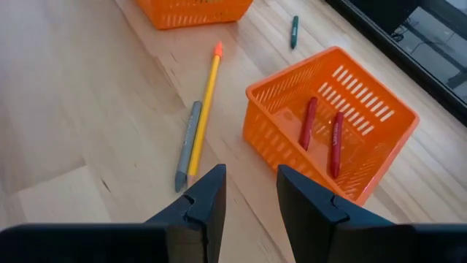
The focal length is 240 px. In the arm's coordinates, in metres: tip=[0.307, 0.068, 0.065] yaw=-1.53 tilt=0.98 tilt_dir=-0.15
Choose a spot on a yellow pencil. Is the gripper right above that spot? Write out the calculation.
Yellow pencil: at (205, 109)
Where the gripper would land: (217, 219)
Gap right in the image: about -0.016 m
Gap up in the image: about 0.098 m
Image right, in the arm's axes = (cos(yaw), sin(yaw)) = (cos(-1.53), sin(-1.53)) = (0.041, -0.999)
Image up, in the arm's axes = (-sin(yaw), cos(yaw)) = (0.999, 0.041)
Move = gap right * image right + gap up * image up = -0.016 * (0.041, -0.999) + 0.098 * (0.999, 0.041) = (0.097, 0.020) m
Target = tip + move = (0.307, 0.068) + (0.097, 0.020) = (0.404, 0.088) m
Distance to move = sqrt(0.097^2 + 0.020^2) = 0.099 m
Lined up (within 0.02 m)? 0.099 >= 0.02, so no
